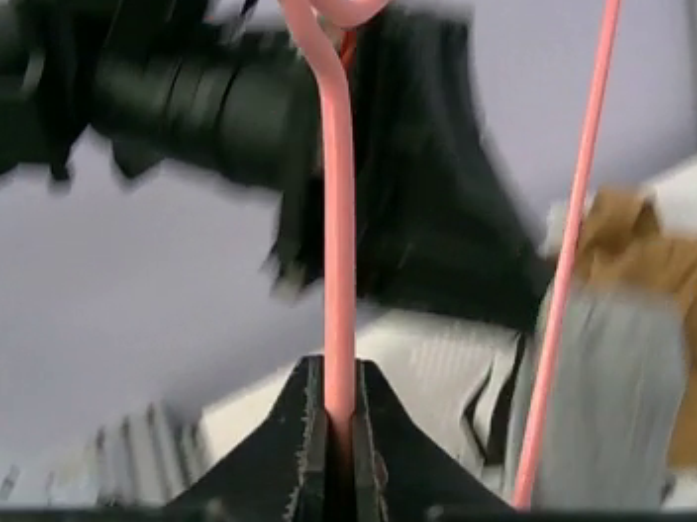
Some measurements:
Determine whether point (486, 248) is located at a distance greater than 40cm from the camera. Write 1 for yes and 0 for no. 0
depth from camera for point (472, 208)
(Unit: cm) ~25.5cm.
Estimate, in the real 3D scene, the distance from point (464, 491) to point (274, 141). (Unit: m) ~0.193m.
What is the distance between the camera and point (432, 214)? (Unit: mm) ~259mm.
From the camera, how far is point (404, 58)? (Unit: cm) ~23.8cm.
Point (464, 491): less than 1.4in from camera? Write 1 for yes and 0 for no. 0
